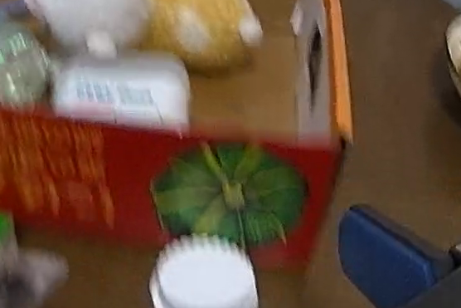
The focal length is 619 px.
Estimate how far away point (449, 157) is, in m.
0.311
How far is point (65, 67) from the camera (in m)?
0.317
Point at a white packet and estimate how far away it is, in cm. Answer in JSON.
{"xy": [122, 92], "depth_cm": 28.3}
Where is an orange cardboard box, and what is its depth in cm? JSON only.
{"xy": [6, 154], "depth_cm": 24.3}
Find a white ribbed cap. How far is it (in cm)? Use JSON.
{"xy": [205, 291], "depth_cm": 21.6}
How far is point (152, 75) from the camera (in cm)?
29.6
